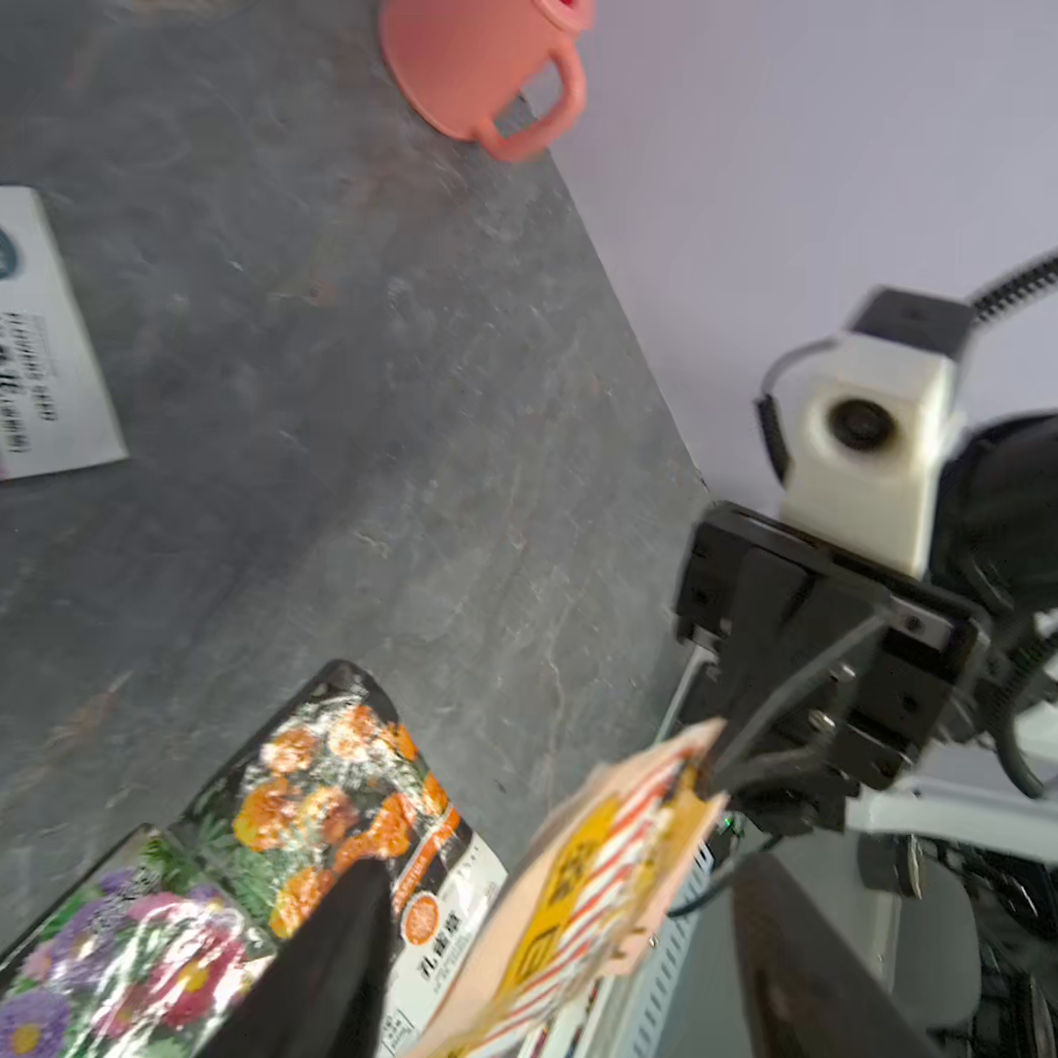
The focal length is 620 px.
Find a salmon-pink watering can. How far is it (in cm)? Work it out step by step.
Position in the image: (461, 48)
Opposite edges: (396, 80), (584, 80)
Size in pixels = 584 - 396 = 188 px
True size: about 13.2 cm
Depth = focal length * true size / size in pixels = 620 * 13.2 / 188 = 43.5 cm
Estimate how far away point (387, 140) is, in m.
0.421
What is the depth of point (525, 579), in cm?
44.9
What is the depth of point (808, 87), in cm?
50.8
